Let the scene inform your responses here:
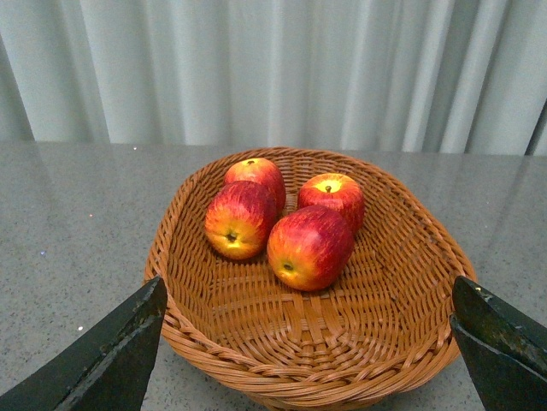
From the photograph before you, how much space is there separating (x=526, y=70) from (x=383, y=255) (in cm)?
49.2

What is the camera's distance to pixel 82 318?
283 mm

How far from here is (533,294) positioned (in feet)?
1.039

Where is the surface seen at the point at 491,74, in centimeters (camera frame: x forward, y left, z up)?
(60.3, -39.1, 24.3)

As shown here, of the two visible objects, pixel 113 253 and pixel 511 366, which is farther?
pixel 113 253

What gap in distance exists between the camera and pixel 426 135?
2.170ft

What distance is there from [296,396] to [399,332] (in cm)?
13.0

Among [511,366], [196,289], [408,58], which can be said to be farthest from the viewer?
[408,58]

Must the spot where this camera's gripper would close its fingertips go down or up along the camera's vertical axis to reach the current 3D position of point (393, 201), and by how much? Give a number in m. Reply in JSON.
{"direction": "up", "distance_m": 0.031}

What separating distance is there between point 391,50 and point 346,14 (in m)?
0.102

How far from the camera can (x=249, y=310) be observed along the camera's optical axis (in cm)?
27.6

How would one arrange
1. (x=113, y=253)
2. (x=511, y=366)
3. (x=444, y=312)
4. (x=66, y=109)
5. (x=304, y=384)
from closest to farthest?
(x=511, y=366)
(x=304, y=384)
(x=444, y=312)
(x=113, y=253)
(x=66, y=109)

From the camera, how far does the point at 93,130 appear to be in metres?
0.711

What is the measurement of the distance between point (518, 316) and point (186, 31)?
62.2cm

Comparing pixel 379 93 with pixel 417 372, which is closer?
pixel 417 372

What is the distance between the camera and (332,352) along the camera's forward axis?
0.244m

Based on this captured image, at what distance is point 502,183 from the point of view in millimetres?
533

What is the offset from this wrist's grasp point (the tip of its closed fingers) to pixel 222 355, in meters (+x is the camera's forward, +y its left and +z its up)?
(0.072, 0.035, -0.053)

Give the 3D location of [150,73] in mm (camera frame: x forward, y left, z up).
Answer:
(642, 232, 260)

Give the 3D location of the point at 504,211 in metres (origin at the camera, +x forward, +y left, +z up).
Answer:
(0.455, -0.312, -0.001)

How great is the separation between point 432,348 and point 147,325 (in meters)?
0.157

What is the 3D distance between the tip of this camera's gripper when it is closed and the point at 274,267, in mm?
188

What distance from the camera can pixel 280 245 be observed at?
276 millimetres

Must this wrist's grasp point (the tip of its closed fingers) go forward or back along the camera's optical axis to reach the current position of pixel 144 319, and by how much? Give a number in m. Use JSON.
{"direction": "back", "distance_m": 0.017}

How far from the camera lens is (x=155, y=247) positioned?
264 mm

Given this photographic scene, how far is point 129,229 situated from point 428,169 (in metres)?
0.481

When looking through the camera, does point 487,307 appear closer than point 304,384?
Yes
